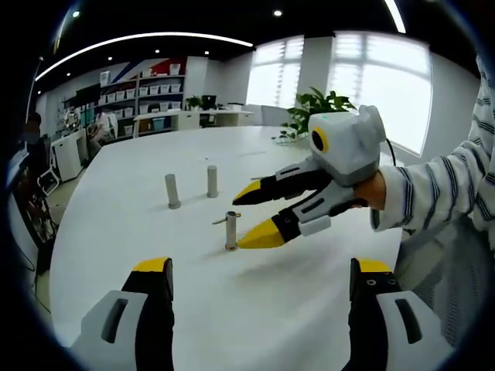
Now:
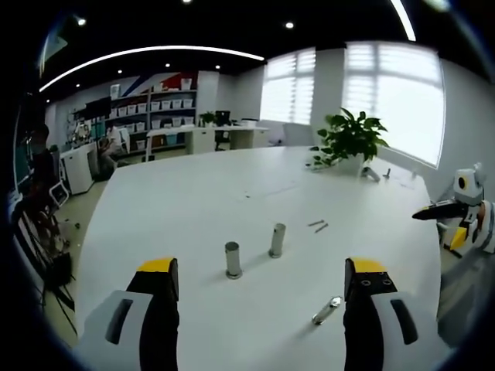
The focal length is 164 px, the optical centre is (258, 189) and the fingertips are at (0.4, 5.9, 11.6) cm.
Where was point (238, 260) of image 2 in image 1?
[176, 194]
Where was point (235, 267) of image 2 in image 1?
[174, 199]
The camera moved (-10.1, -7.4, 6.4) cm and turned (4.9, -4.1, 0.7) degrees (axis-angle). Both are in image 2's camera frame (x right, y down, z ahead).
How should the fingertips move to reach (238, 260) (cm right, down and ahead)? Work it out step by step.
In image 1: (176, 194)
Lens distortion: too large to triangulate
Depth by eye ~ 22.0 cm
Right of the camera ~ -3.0 cm
Down from the camera ~ 10.3 cm
From the fingertips = (right, down, depth) - fingertips = (-3.0, 10.3, 22.0) - (0.4, 5.9, 11.6) = (-3.4, 4.4, 10.4) cm
Would the fingertips close on that exact spot? no
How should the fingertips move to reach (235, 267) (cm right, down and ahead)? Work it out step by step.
In image 1: (174, 199)
Lens distortion: too large to triangulate
Depth by eye ~ 22.1 cm
Right of the camera ~ -3.4 cm
Down from the camera ~ 11.5 cm
From the fingertips = (right, down, depth) - fingertips = (-3.4, 11.5, 22.1) - (0.4, 5.9, 11.6) = (-3.8, 5.6, 10.5) cm
Would the fingertips close on that exact spot? no
